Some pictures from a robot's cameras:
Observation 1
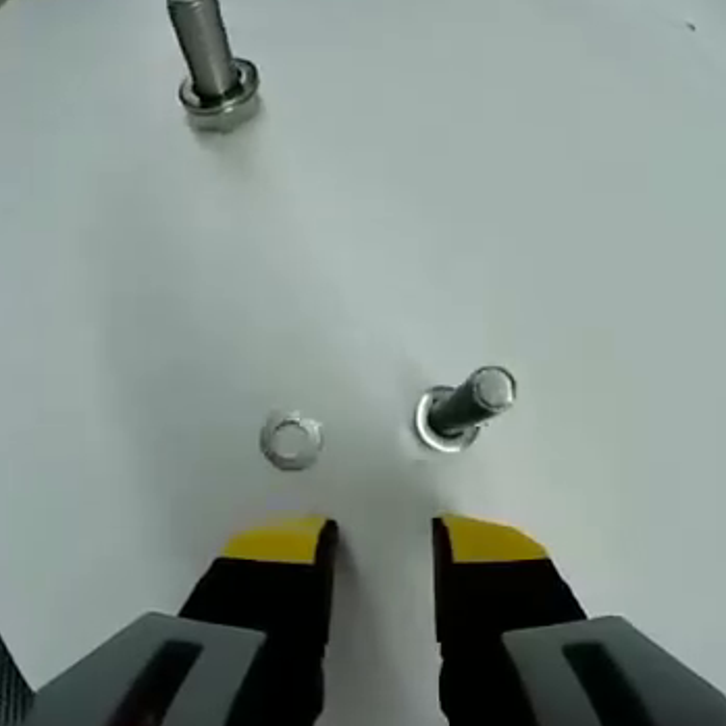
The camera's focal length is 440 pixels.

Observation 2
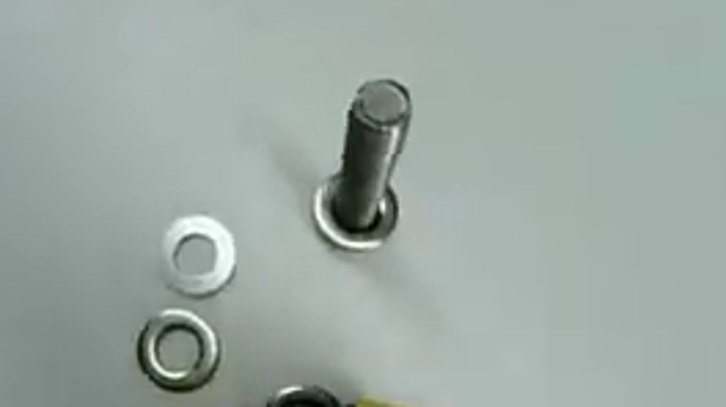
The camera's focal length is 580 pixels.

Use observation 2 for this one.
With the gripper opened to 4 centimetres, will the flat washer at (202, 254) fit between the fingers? Yes.
